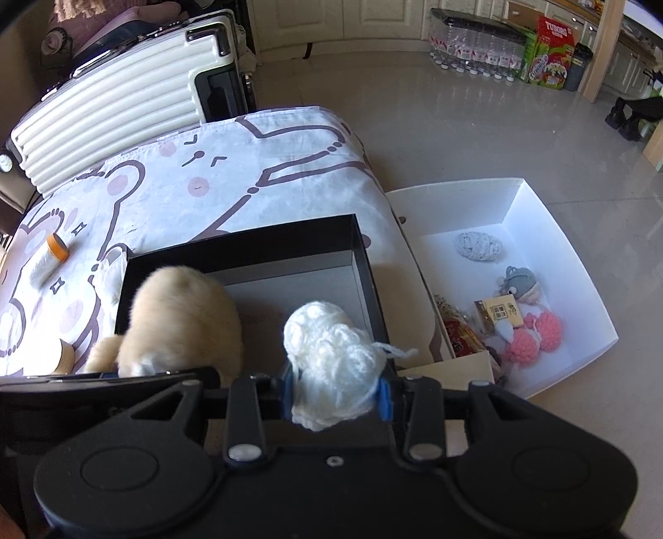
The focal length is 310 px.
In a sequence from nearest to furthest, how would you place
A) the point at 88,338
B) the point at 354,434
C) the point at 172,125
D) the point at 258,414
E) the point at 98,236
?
the point at 258,414 < the point at 354,434 < the point at 88,338 < the point at 98,236 < the point at 172,125

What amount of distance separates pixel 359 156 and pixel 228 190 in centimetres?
18.0

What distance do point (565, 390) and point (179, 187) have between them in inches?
23.86

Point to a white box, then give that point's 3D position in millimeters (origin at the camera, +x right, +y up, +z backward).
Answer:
[518,207], at (319, 141, -466)

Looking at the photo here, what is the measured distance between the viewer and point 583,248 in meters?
0.503

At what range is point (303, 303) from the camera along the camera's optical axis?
0.269 m

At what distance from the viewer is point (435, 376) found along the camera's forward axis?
0.233 m

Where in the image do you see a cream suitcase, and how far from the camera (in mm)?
[124, 100], 339 mm

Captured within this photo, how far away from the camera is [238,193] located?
0.346m

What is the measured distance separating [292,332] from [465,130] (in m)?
0.812

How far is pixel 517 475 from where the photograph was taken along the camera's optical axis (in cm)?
4.4

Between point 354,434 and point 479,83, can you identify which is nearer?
point 354,434

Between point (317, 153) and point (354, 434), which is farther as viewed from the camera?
point (317, 153)

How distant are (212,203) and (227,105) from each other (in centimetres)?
22.4

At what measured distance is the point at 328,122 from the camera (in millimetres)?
417

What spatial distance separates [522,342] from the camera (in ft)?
1.212

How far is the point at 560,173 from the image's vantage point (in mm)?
628

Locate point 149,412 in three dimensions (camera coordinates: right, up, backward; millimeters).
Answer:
(-51, -34, -67)

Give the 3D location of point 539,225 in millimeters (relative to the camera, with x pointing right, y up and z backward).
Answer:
(332, 102, -422)

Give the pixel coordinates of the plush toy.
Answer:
(182, 324)
